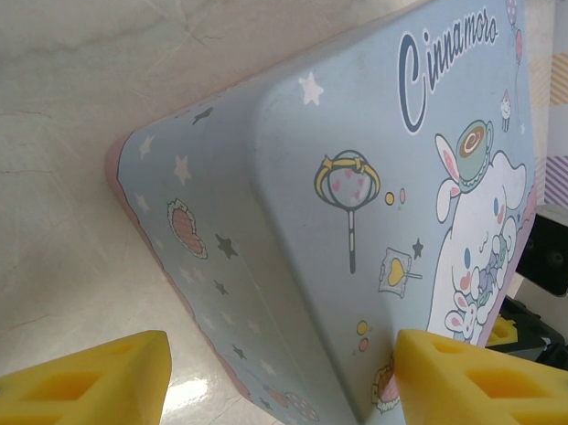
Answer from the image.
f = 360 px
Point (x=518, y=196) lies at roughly 6.6 inches from the camera.
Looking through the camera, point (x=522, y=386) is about 2.6 inches away.
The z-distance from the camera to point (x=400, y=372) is 3.5 inches.
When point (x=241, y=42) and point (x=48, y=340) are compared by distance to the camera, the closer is point (x=48, y=340).
